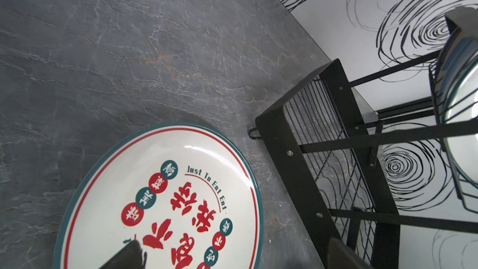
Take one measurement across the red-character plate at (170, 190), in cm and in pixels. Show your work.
Actual size ≈ 20.2 cm
Edge pixels: (66, 211), (262, 222)
Size in the image = √((262 - 66)² + (222 - 211)²) = 196 px
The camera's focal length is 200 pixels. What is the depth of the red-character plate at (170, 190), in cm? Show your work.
Depth = focal length × actual size / size in the image = 200 × 20.2 / 196 = 20.6 cm
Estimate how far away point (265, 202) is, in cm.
29.8
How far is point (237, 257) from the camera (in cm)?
23.9
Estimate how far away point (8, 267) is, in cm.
13.1
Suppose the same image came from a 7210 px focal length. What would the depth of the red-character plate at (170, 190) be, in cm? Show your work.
Depth = focal length × actual size / size in the image = 7210 × 20.2 / 196 = 743.1 cm
